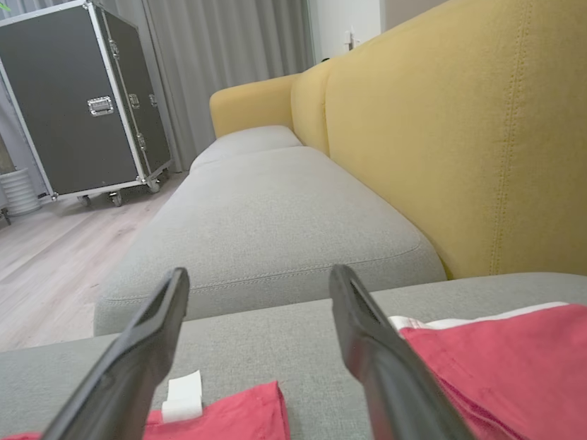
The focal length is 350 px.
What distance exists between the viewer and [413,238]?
56.0 centimetres

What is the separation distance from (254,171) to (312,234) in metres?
0.529

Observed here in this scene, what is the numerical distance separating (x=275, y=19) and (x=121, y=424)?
3.693m

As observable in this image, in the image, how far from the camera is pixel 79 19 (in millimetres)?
2083

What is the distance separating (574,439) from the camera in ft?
0.475

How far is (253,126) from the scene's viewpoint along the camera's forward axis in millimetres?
2668

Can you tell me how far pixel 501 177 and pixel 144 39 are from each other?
138.78 inches

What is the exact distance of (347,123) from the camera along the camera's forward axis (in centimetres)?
114.5

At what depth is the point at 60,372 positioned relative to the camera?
28.5 centimetres

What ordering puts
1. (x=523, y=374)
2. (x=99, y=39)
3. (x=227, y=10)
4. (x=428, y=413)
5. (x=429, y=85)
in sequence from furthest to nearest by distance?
(x=227, y=10), (x=99, y=39), (x=429, y=85), (x=523, y=374), (x=428, y=413)

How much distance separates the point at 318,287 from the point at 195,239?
237 mm

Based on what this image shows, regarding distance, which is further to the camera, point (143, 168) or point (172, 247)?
point (143, 168)

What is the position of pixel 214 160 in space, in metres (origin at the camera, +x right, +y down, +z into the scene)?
(-0.370, -0.276, 1.617)

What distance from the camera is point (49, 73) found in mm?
2145

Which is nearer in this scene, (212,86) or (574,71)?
(574,71)

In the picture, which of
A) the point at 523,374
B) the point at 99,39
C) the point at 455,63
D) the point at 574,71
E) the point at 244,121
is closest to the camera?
the point at 523,374

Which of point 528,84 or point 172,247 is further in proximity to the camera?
point 172,247

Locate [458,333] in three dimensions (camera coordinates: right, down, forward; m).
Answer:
(0.107, 0.074, 0.231)

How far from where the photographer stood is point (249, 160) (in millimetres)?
1275

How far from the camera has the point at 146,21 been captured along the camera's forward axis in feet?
10.231

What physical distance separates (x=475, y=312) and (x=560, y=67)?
28.9 centimetres

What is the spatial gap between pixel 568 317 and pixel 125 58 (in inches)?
115.14

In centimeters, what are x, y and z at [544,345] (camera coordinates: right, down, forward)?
(15.4, 7.8, 22.1)
